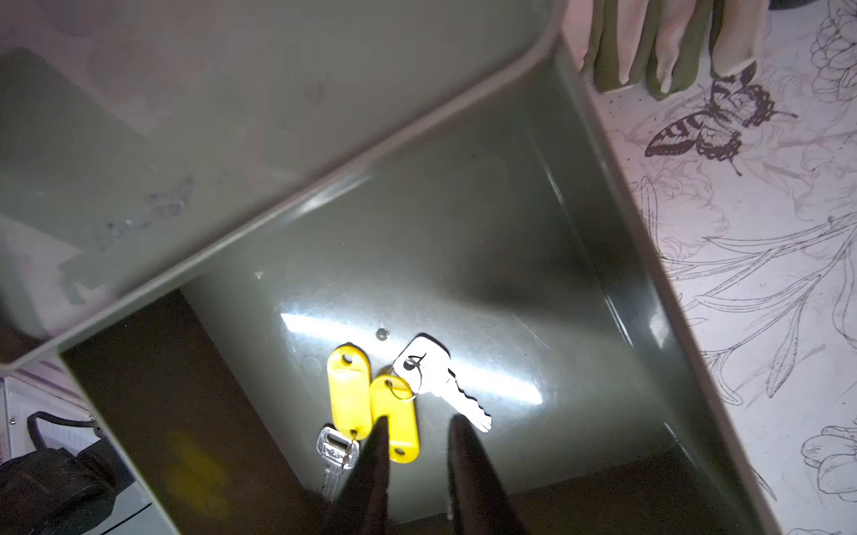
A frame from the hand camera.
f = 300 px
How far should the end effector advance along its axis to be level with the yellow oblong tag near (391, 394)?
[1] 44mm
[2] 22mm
1
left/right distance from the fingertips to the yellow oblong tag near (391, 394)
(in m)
Left: 0.016m
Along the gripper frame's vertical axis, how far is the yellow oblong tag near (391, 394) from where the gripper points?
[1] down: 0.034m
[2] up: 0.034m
1
